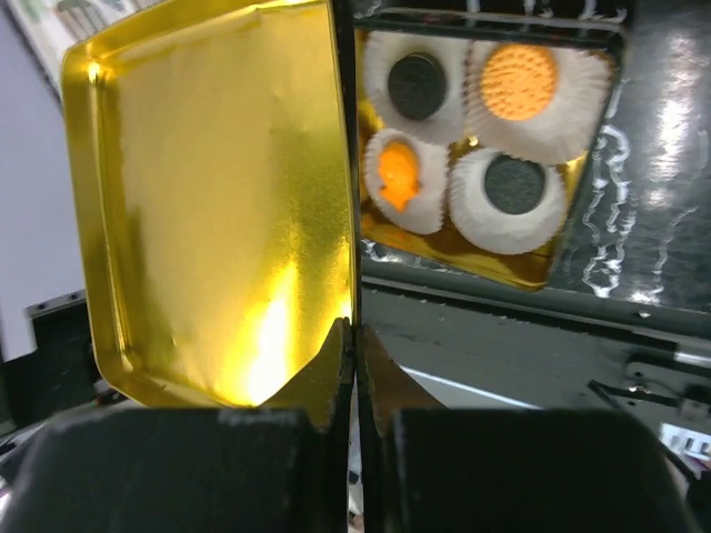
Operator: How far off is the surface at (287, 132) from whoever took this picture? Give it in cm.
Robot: 16.2 centimetres or so.
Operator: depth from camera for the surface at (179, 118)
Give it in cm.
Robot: I'd say 18.8 centimetres.
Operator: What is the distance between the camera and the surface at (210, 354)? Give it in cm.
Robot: 20.2 centimetres or so.
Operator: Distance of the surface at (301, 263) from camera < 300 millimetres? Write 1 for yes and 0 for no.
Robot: 1
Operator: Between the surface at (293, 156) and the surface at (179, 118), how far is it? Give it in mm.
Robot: Straight line: 65 millimetres.
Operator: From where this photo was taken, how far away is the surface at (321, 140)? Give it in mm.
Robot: Depth: 154 millimetres.
